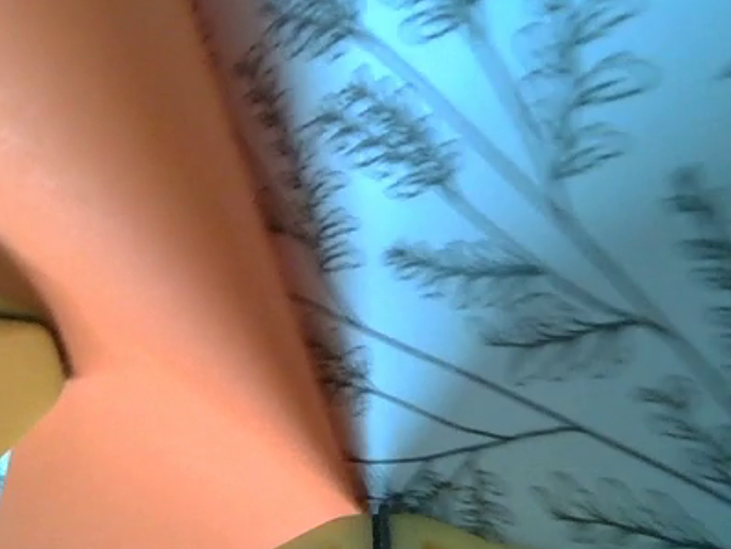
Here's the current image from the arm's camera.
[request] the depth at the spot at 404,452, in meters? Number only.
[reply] 0.086
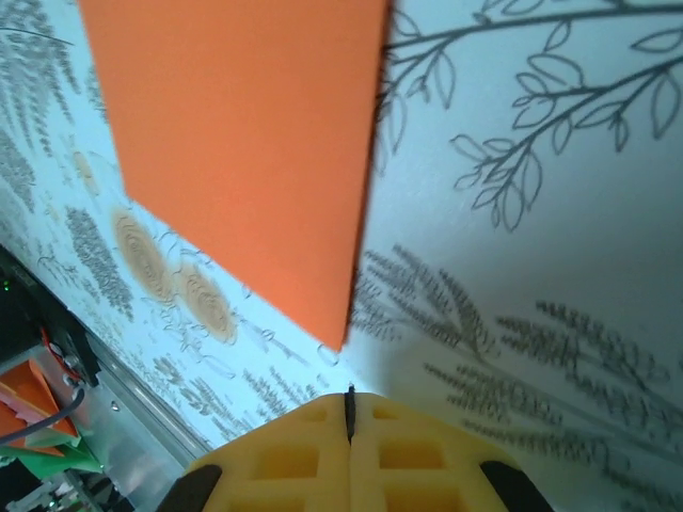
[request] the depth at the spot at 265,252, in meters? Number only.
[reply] 0.102
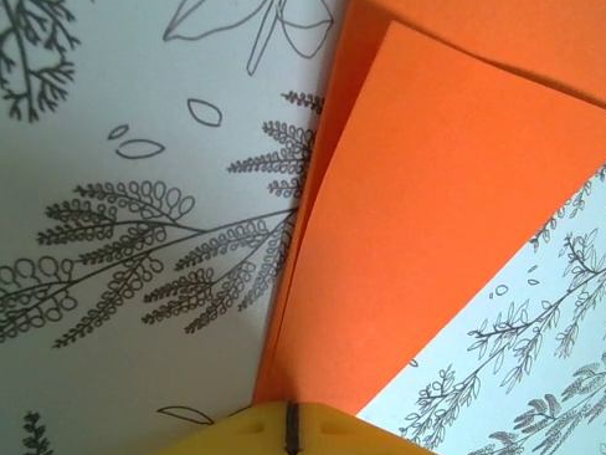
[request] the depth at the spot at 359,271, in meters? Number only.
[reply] 0.091
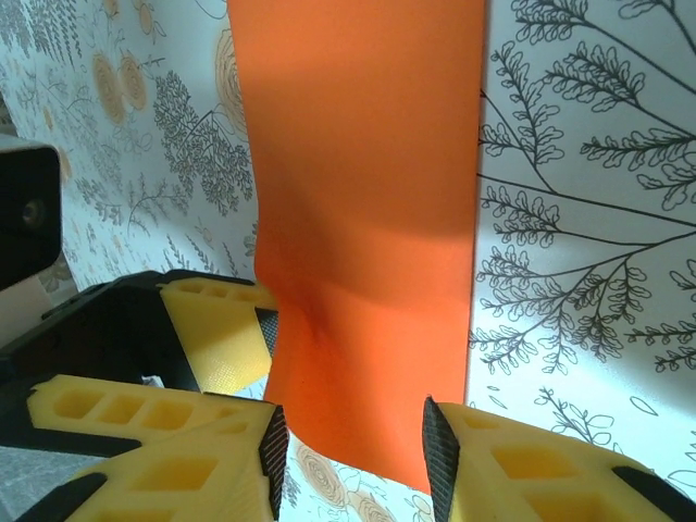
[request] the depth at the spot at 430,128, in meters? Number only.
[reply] 0.107
